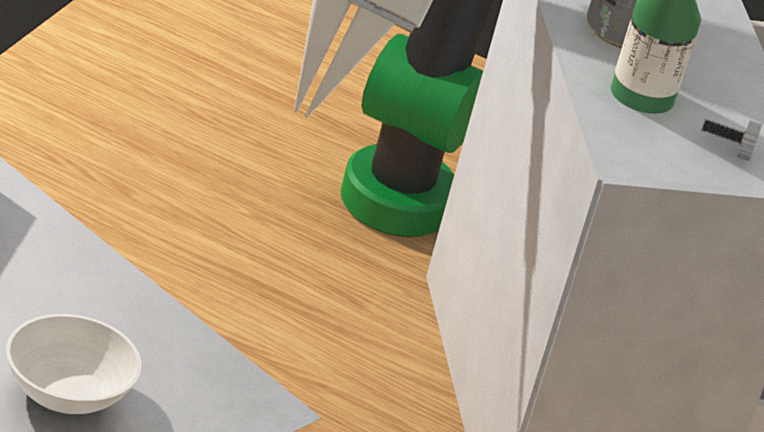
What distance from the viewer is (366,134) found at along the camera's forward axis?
9.409 ft

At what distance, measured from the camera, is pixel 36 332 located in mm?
2481

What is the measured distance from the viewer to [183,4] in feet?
9.79

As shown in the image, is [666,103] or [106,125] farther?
[106,125]

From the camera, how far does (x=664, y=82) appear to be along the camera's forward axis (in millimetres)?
2326

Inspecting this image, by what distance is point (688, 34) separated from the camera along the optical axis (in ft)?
7.57

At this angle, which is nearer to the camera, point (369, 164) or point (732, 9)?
point (732, 9)

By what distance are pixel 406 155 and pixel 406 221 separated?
0.06m

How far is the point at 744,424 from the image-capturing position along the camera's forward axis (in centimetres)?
241.2

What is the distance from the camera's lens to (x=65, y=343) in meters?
2.50

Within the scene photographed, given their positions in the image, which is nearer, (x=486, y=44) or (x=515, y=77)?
(x=515, y=77)

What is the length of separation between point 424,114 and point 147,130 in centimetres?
27.7

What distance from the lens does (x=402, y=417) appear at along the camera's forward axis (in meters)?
2.54

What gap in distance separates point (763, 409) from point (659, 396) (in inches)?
3.90

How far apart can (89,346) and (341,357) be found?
222mm

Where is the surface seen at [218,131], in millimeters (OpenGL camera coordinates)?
(-150, 77, -2819)

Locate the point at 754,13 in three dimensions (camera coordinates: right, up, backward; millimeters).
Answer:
(554, 302, -4581)
